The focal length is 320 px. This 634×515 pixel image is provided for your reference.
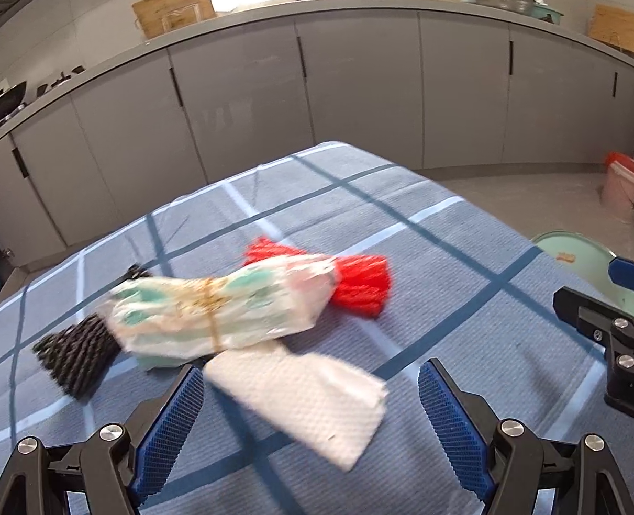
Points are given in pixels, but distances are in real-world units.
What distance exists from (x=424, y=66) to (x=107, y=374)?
1228 millimetres

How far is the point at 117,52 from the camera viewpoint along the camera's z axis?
3.790 ft

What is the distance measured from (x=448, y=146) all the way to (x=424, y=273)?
1.153 metres

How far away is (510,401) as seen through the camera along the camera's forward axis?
15.2 centimetres

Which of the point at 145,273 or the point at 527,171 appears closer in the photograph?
the point at 145,273

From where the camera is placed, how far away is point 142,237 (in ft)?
1.077

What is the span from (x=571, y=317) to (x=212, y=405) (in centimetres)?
21.1

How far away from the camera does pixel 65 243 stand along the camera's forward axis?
1210mm

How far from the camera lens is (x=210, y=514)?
0.405 feet

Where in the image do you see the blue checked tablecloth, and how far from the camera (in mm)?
(443, 261), 249 mm

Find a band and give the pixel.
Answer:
(209, 309)

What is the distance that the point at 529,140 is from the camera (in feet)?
3.872

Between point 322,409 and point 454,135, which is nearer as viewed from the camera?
point 322,409

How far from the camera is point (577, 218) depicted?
3.402 feet

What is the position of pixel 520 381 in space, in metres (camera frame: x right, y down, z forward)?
(0.127, 0.074, 0.160)

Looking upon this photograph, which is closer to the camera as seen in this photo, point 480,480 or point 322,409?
point 480,480

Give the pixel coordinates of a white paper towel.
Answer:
[307, 406]

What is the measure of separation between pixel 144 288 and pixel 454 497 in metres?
0.224

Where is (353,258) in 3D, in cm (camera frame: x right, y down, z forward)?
(2.4, 0.0, 21.7)

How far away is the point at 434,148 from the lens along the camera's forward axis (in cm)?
119.7
